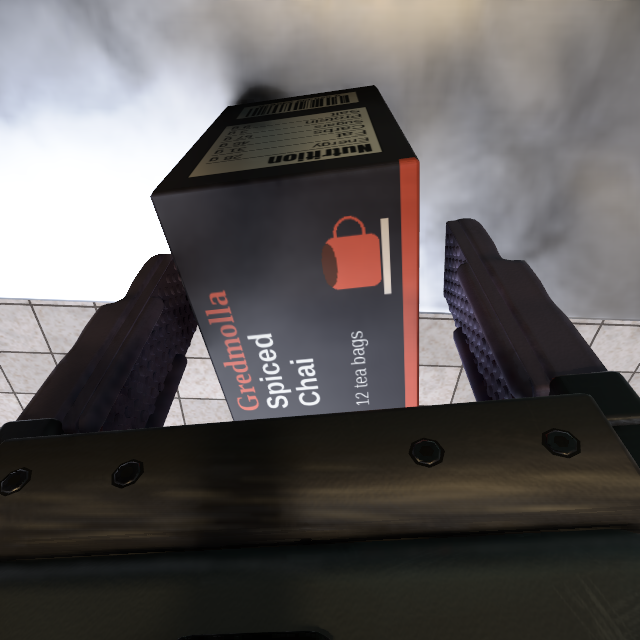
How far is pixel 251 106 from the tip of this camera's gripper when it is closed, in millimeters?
82

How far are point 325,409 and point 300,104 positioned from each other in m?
0.12

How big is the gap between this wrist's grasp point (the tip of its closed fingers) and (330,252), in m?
0.04

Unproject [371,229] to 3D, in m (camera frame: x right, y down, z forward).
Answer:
(0.013, -0.023, 0.112)

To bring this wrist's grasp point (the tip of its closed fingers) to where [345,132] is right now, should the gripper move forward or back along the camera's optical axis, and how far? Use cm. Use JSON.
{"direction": "back", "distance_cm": 2.4}

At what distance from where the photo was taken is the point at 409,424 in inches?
2.55

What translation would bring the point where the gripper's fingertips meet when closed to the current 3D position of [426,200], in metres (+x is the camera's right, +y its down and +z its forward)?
(0.055, -0.042, 0.063)

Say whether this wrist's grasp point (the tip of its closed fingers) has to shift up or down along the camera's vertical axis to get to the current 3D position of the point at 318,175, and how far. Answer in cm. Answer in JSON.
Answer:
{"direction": "up", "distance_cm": 1.8}

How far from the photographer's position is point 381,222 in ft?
0.36

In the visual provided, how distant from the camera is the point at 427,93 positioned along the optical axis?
0.19 meters

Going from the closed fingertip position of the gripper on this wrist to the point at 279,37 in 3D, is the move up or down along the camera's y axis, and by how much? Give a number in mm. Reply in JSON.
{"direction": "up", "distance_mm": 97}

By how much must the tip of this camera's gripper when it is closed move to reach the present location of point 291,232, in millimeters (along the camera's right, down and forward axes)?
(-5, -6, -40)

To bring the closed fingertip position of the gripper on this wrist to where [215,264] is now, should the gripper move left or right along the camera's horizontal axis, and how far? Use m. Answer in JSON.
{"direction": "left", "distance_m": 0.026}

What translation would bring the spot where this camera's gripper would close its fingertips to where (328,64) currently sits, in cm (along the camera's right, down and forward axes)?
(0.6, -8.9, 2.9)

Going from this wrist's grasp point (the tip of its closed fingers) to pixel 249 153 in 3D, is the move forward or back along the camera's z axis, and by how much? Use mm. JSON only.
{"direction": "back", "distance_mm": 29}

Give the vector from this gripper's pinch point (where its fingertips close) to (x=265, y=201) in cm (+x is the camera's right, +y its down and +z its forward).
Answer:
(-1.1, -1.3, -4.5)

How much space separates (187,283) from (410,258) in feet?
0.20

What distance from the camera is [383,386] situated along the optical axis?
0.14 m

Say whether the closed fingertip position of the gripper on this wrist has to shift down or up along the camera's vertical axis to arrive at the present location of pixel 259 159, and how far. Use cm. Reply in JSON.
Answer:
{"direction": "up", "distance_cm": 2.7}

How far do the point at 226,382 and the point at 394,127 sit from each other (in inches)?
3.70
